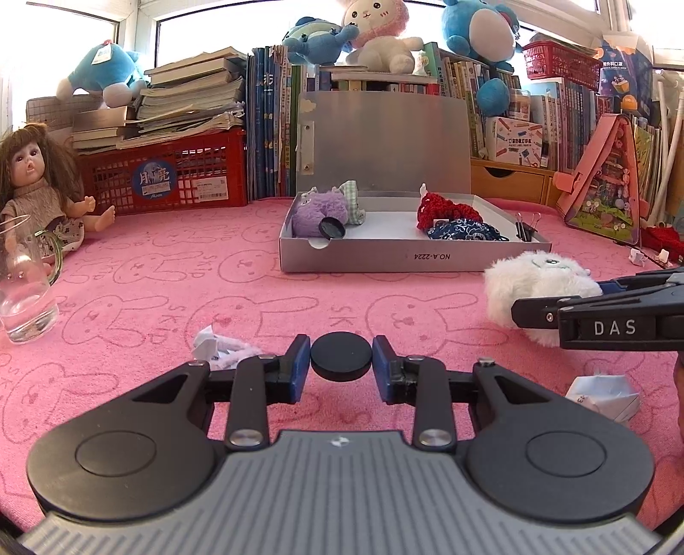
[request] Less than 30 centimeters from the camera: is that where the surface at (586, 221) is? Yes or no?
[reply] no
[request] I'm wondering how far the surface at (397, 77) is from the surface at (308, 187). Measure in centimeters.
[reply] About 27.3 centimeters apart.
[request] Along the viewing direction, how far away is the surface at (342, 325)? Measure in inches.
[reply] Close to 9.2 inches.
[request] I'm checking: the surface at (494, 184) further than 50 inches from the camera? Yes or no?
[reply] no
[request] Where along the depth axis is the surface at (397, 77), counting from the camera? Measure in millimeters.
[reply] Approximately 516 millimeters.
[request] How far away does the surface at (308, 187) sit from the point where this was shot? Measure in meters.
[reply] I'd say 0.535 meters.
